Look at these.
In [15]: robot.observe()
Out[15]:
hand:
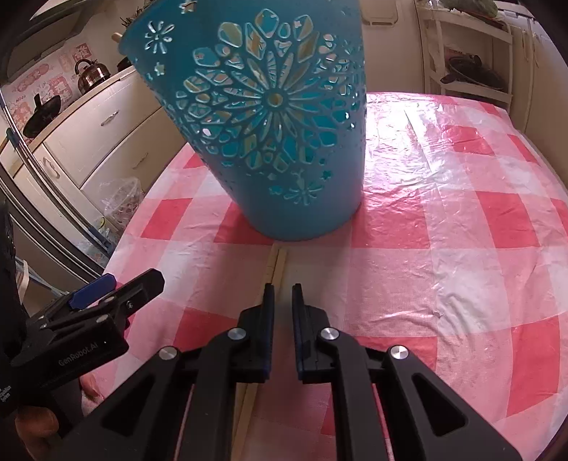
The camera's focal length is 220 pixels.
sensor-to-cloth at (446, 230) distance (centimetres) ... 12.4
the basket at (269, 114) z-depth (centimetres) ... 8.0
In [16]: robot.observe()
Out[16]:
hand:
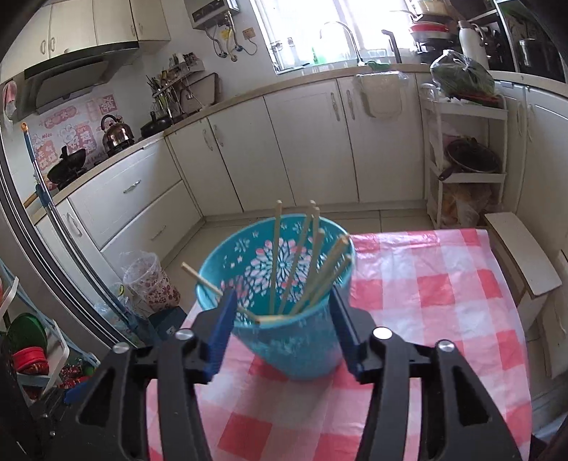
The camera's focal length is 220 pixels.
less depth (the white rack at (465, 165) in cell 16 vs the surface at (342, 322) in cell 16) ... surface at (342, 322) in cell 16
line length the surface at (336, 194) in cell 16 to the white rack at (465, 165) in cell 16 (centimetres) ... 70.4
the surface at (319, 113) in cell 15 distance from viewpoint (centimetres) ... 8.5
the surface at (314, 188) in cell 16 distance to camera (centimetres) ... 120.4
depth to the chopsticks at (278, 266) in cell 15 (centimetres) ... 14.7
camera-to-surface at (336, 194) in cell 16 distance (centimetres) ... 118.6
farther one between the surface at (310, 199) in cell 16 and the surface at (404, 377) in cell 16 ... surface at (310, 199) in cell 16
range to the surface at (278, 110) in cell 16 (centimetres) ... 99.2
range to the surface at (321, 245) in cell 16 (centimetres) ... 21.0
